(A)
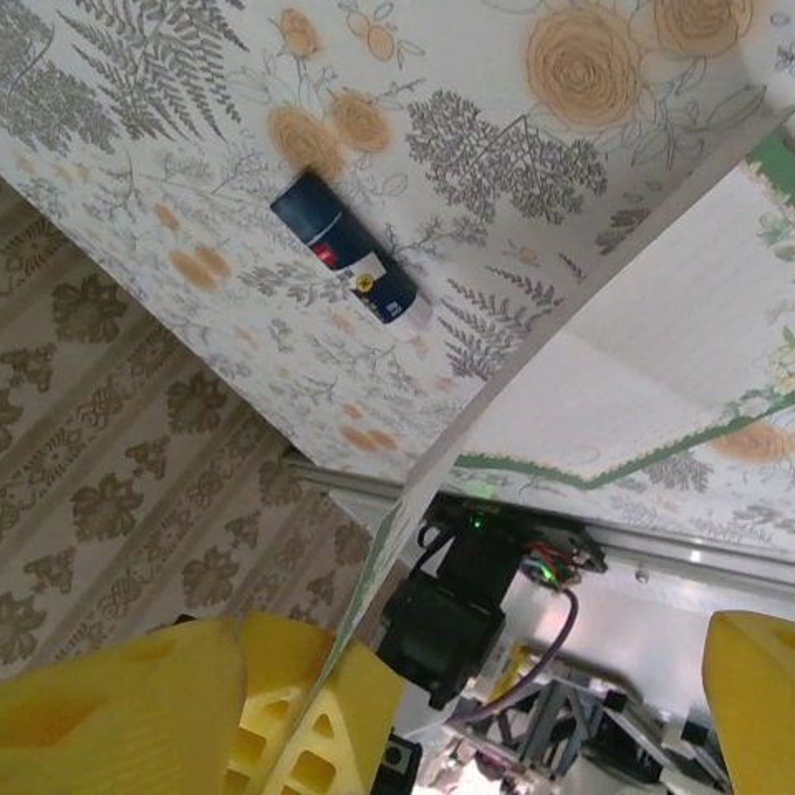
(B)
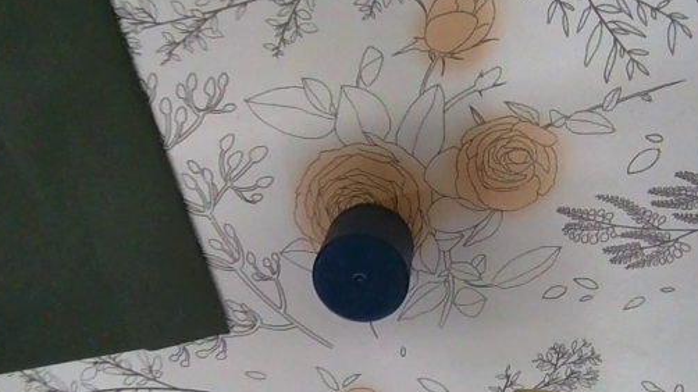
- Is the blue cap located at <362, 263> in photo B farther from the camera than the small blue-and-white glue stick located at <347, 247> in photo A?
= no
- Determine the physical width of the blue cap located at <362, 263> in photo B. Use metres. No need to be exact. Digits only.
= 0.02
